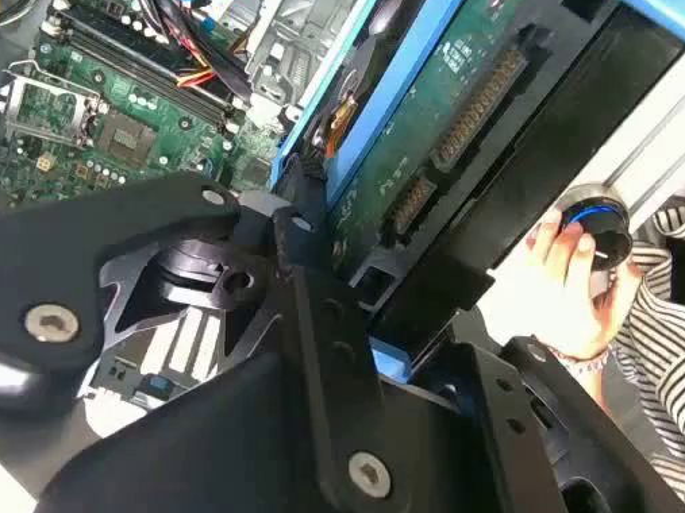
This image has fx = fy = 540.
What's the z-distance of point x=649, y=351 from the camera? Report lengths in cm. Its depth is about 75.8cm.
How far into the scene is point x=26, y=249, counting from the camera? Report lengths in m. I'd say 0.072m.
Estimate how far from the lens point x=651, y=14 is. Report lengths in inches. Looks like 3.2in.
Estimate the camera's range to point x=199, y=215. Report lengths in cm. Depth: 10.0cm.
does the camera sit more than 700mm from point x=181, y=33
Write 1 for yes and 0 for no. 0
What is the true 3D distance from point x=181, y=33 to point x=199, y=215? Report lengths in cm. Roughly 28.9cm in a straight line.
